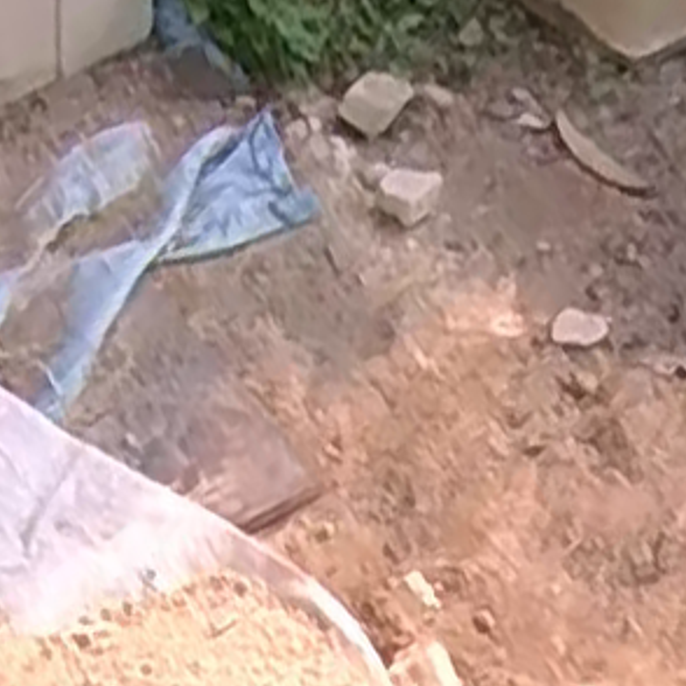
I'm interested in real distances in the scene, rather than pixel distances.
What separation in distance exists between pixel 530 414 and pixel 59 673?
14.75 inches

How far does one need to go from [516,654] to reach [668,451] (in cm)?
20.0

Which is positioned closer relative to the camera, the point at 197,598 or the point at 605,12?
the point at 197,598

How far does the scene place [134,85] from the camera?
3.971ft

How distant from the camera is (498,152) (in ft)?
4.022

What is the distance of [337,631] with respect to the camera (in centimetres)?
83.1

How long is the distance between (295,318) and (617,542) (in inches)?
10.83

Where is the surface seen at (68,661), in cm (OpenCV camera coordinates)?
(-14.8, 17.3, 78.9)

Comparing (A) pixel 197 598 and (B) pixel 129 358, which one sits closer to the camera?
(A) pixel 197 598

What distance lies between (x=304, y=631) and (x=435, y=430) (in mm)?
199

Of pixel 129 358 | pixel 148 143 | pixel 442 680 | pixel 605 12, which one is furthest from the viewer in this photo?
pixel 605 12

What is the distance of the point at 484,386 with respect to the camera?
101.3cm

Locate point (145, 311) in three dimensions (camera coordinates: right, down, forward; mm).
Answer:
(-134, -21, 1000)

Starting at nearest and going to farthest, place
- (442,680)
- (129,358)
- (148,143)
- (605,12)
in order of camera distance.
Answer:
1. (442,680)
2. (129,358)
3. (148,143)
4. (605,12)

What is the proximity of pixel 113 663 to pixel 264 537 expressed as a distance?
0.461 ft

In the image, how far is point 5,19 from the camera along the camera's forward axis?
3.726ft

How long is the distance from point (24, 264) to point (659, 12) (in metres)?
0.647

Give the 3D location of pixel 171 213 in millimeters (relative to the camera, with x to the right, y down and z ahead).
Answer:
(-127, -96, 1097)

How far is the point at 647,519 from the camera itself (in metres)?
0.931

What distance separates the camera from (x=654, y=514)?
0.935m

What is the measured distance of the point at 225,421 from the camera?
94.4 cm

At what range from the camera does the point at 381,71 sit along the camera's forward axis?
1.264 metres

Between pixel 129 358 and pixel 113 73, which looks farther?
pixel 113 73
